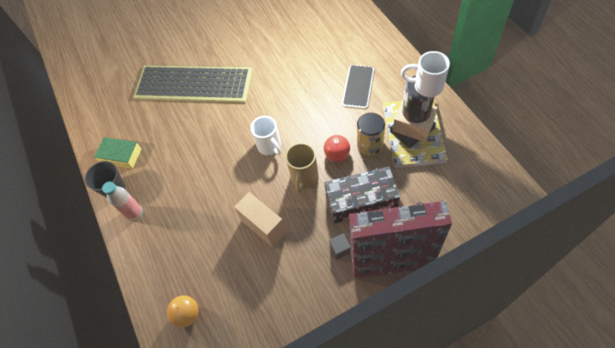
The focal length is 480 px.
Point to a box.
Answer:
(260, 219)

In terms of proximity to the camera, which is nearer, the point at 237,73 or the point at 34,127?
the point at 237,73

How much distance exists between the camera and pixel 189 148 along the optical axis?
1.401m

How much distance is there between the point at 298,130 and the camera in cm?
139.4

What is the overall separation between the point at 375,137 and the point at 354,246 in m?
0.372

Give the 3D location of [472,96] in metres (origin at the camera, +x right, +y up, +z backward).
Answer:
(0.848, 0.397, -2.479)

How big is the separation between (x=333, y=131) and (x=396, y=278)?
17.95 inches

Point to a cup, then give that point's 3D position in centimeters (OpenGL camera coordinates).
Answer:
(103,176), at (-56.8, -0.7, -134.2)

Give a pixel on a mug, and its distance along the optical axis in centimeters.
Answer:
(426, 80), 109.6 centimeters

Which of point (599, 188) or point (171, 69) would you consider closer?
point (599, 188)

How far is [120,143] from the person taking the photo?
1.386 m

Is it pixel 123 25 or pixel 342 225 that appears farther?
pixel 123 25

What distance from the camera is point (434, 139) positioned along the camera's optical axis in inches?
51.79

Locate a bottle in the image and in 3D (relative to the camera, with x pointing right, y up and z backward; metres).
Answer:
(122,201), at (-0.465, -0.070, -1.215)

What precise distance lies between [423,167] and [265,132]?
1.489ft

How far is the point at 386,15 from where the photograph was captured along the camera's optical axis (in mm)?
2807

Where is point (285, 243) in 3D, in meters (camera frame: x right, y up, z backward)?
(-0.057, -0.179, -1.232)

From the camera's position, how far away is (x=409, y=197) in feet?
4.138

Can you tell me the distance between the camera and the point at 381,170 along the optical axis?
48.51 inches

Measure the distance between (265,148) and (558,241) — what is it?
750 mm

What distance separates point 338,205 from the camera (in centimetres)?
119.7
